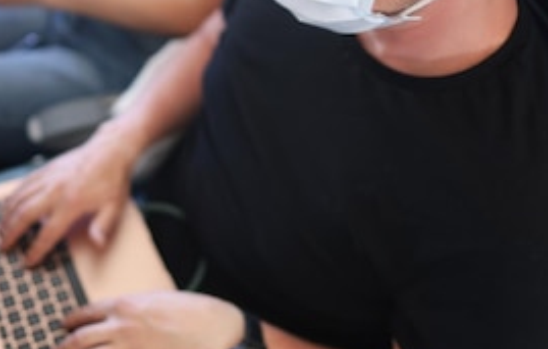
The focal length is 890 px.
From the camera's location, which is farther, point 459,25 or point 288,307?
point 288,307

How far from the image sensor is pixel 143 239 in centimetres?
115

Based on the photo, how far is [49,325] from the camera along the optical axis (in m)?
1.05

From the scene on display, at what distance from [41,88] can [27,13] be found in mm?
265

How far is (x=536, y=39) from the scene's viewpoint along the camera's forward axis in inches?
37.7

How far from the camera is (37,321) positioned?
1.06 metres

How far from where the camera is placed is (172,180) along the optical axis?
4.32 ft

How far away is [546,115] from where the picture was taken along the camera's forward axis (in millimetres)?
923

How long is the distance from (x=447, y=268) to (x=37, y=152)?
779 millimetres

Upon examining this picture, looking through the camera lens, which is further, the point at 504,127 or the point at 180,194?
the point at 180,194

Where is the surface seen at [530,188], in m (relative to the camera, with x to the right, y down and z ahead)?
(0.24, 0.01, 0.89)

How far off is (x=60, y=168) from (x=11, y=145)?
32cm

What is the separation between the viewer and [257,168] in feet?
3.63

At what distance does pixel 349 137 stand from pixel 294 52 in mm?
138

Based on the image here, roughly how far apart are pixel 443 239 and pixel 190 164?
1.44 feet

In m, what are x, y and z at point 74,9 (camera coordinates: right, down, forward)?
(-0.31, -0.26, 1.36)

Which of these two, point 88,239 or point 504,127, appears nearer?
point 504,127

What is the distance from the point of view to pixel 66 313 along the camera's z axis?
42.1 inches

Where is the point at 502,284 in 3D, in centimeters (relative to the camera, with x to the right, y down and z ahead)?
(21, 10, 88)

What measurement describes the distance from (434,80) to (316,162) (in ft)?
0.55

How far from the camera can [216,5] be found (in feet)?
4.44
